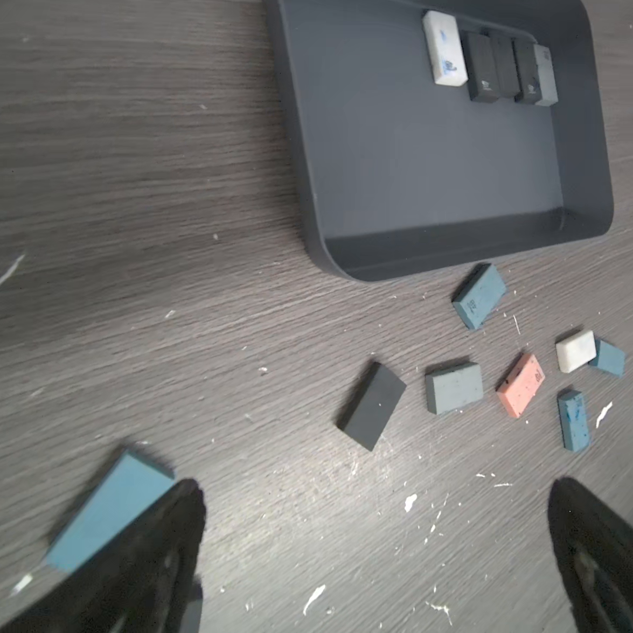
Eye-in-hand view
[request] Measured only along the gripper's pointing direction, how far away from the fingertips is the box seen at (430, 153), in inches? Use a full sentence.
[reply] The forward offset of the box seen at (430, 153) from the gripper's fingertips along the gripper's axis is 8.4 in.
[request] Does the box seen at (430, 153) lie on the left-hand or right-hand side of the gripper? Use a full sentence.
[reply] For alignment with the box seen at (430, 153), the direction of travel is right.
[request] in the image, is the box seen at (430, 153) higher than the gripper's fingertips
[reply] Yes.
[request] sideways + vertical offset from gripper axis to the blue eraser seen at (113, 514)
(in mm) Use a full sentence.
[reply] Aligning the claw with the blue eraser seen at (113, 514) in the gripper's frame takes 111 mm to the left and 60 mm down.
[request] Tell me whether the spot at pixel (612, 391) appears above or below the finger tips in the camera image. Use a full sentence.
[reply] The spot at pixel (612, 391) appears above the finger tips in the camera image.
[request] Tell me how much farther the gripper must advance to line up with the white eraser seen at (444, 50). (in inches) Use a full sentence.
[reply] The forward distance from the fingertips along the approach axis to the white eraser seen at (444, 50) is 9.5 in.
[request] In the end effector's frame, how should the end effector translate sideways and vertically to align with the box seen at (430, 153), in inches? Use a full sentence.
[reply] The alignment correction needed for the box seen at (430, 153) in the tool frame is 1.7 in to the right and 2.3 in up.
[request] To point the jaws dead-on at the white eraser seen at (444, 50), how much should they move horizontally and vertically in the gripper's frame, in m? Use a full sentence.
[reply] The alignment correction needed for the white eraser seen at (444, 50) in the tool frame is 0.053 m to the right and 0.119 m up.
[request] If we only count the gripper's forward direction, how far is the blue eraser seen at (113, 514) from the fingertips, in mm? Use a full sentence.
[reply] Counting only the direction the gripper points, the blue eraser seen at (113, 514) is ahead of the jaw tips by 37 mm.
